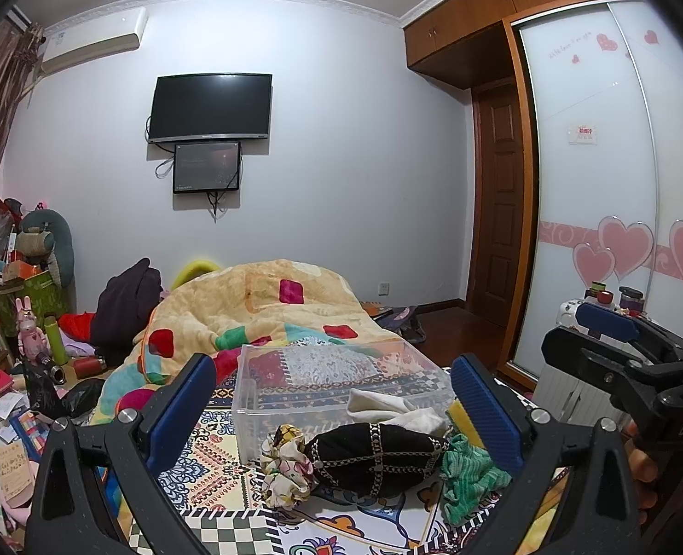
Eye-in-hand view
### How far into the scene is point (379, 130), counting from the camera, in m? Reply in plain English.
Depth: 1.81 m.

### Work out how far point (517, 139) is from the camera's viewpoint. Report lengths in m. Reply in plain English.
The depth is 1.66 m.

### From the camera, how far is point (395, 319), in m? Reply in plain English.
Depth: 1.68 m.

